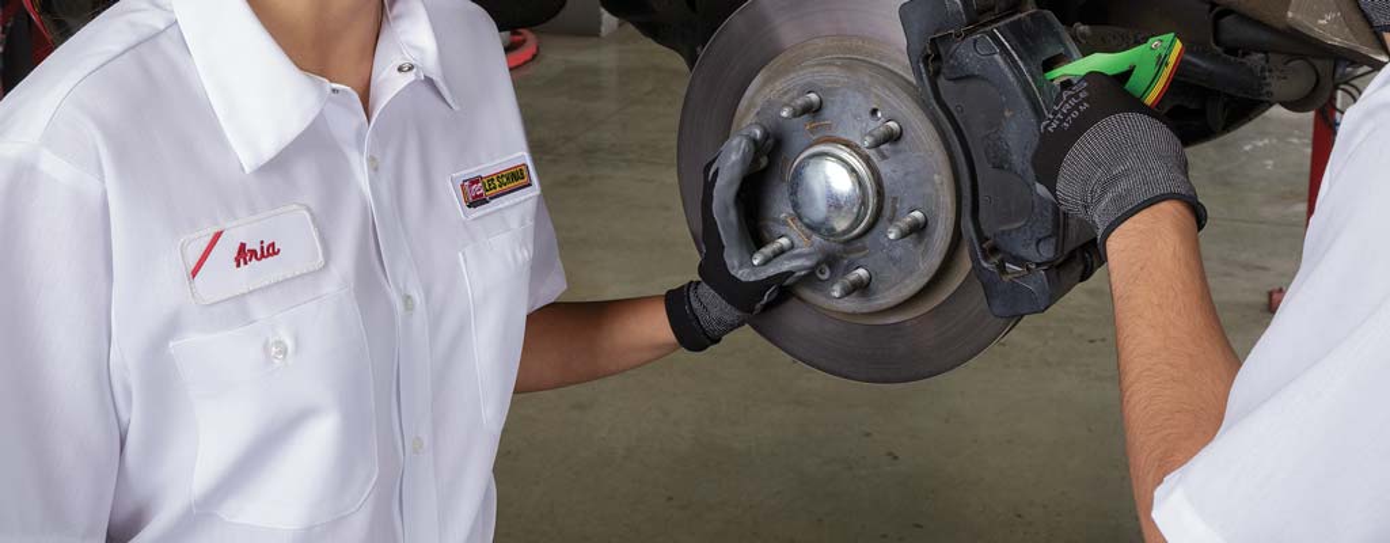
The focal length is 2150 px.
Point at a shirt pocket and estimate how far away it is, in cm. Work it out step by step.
Position in the image: (284, 417)
Edges: (268, 526), (303, 303)
Apparent size = sqrt((303 - 268)**2 + (526 - 303)**2) = 226 px
Physical size ~ 14.9 cm
Distance = focal length * physical size / apparent size = 2150 * 14.9 / 226 = 141.7 cm
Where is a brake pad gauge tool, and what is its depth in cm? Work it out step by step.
Position in the image: (1135, 63)
Edges: (1047, 73), (1181, 60)
Apparent size = sqrt((1181 - 1047)**2 + (73 - 60)**2) = 135 px
Physical size ~ 10.0 cm
Distance = focal length * physical size / apparent size = 2150 * 10.0 / 135 = 159.3 cm
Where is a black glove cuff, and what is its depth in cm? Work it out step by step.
Position in the image: (1149, 204)
Edges: (1101, 232), (1200, 201)
Apparent size = sqrt((1200 - 1101)**2 + (232 - 201)**2) = 104 px
Physical size ~ 7.0 cm
Distance = focal length * physical size / apparent size = 2150 * 7.0 / 104 = 144.7 cm
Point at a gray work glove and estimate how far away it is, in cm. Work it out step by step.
Position in the image: (730, 253)
Edges: (707, 348), (755, 125)
Apparent size = sqrt((755 - 707)**2 + (348 - 125)**2) = 228 px
Physical size ~ 19.0 cm
Distance = focal length * physical size / apparent size = 2150 * 19.0 / 228 = 179.2 cm
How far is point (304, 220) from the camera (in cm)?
141.7
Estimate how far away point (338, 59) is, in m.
1.48
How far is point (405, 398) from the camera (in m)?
1.50
